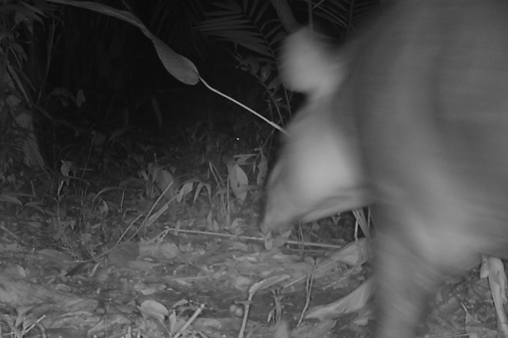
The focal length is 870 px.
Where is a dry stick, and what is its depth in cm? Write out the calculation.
Location: (252, 238)
Endpoints: (166, 229), (342, 247)
Size in the image = √((342 - 166)² + (247 - 229)²) = 177 px
Real size ≈ 55.0 cm
Distance = focal length × real size / size in the image = 870 × 55.0 / 177 = 270.3 cm
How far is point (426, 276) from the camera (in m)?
1.73
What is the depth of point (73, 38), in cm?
335.9
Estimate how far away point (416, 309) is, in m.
1.78
